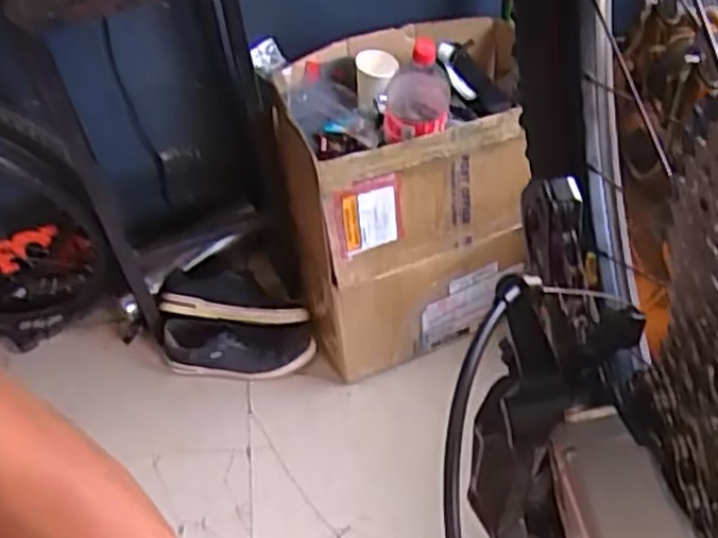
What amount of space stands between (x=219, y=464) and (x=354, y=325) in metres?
0.325

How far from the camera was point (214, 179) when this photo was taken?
1549 mm

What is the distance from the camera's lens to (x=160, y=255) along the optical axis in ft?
4.443

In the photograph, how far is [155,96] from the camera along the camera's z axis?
1.396 metres

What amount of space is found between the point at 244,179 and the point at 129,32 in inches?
13.49

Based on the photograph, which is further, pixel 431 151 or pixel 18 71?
pixel 18 71

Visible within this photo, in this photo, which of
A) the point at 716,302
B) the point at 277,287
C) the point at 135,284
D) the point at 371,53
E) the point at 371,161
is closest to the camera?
the point at 716,302

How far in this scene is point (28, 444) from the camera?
1.273 ft

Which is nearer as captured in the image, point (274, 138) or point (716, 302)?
point (716, 302)

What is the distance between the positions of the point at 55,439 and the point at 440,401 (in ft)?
3.342

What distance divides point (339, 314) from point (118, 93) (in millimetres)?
533

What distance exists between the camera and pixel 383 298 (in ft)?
4.288

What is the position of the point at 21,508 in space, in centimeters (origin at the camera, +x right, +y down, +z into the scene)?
(-15.6, 11.2, 37.9)

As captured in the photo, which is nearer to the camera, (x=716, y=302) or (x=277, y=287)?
(x=716, y=302)

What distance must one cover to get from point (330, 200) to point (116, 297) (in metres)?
0.532

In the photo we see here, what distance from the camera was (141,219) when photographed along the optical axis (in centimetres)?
151.3

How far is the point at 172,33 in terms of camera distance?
121.3 centimetres

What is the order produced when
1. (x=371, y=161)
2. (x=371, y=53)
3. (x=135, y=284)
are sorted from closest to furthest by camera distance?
(x=371, y=161), (x=371, y=53), (x=135, y=284)

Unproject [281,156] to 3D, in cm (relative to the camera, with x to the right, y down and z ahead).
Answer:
(-12.4, -18.7, 132.9)

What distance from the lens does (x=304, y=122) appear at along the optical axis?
1.249m

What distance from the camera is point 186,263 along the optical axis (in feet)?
4.913

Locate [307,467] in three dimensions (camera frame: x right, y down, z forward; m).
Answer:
(-0.084, 0.336, 1.338)

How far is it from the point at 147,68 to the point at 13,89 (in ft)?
0.773
